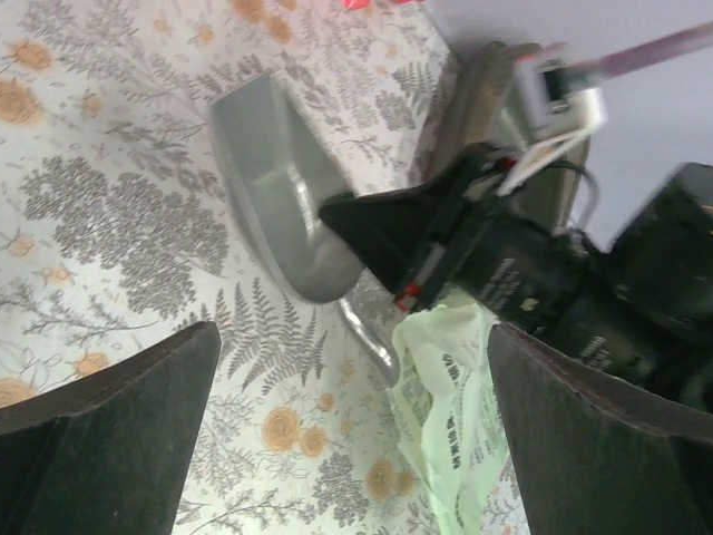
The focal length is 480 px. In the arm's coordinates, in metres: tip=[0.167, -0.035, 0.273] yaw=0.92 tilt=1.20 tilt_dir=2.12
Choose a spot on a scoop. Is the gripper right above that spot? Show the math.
Scoop: at (281, 173)
Where the gripper would land: (106, 348)
Error right in the picture ≈ 0.053 m
Error up in the picture ≈ 0.106 m
Picture right, in the arm's axes = (cos(yaw), sin(yaw)) = (cos(0.92), sin(0.92)) = (0.606, 0.796)
Picture up, in the arm's axes = (-sin(yaw), cos(yaw)) = (-0.796, 0.606)
Move = error right × picture right + error up × picture up = 0.053 × (0.606, 0.796) + 0.106 × (-0.796, 0.606) = (-0.052, 0.106) m
Target = tip + move = (0.167, -0.035) + (-0.052, 0.106) = (0.115, 0.071) m
Length of the move = √((-0.052)² + 0.106²) = 0.118 m
Lined up (within 0.02 m)? 0.118 ≥ 0.02, so no
